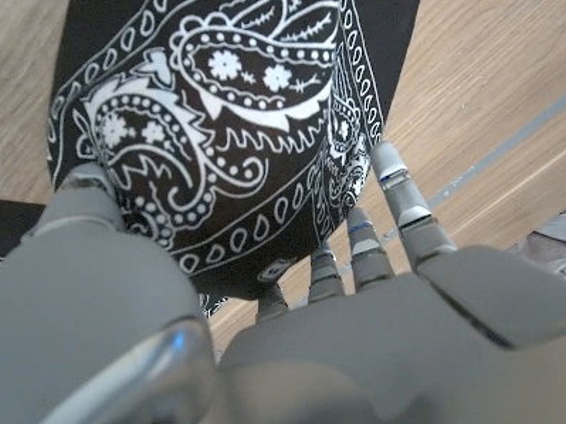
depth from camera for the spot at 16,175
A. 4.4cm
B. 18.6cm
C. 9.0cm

B

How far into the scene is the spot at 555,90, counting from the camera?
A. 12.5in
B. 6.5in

A

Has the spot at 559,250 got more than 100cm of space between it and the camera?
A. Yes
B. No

B

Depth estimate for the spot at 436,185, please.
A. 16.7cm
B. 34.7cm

B

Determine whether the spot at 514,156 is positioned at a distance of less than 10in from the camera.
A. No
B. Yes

A

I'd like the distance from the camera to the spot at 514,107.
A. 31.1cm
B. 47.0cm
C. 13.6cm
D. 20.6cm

A

